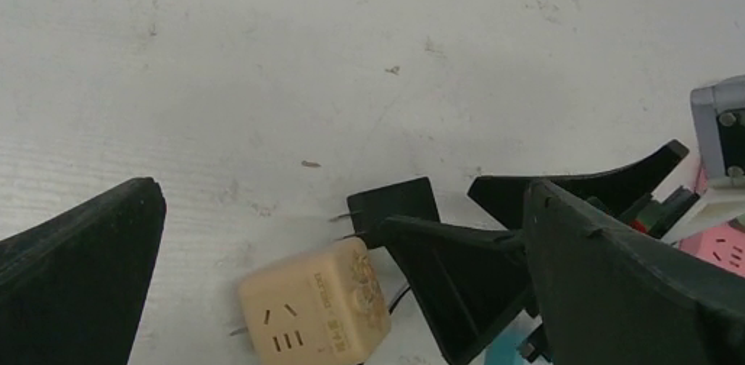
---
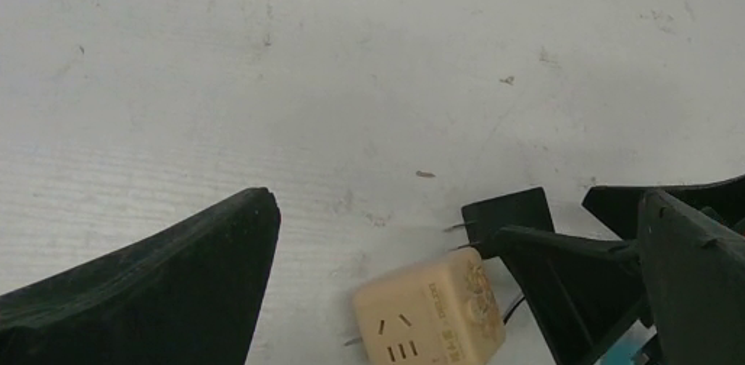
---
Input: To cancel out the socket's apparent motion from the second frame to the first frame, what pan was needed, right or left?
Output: left
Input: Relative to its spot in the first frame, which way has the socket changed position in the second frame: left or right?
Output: right
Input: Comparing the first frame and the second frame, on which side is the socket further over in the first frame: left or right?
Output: left
